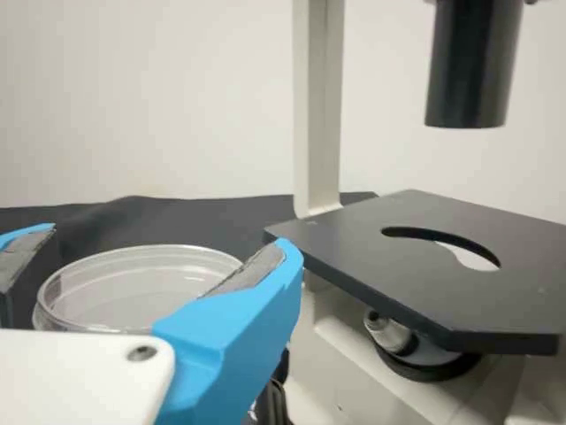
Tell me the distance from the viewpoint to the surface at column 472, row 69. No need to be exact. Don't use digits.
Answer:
twenty-one centimetres
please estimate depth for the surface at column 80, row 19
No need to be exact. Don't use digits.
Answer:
ninety-seven centimetres
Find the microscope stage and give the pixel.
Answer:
column 442, row 257
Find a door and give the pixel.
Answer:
not in this picture
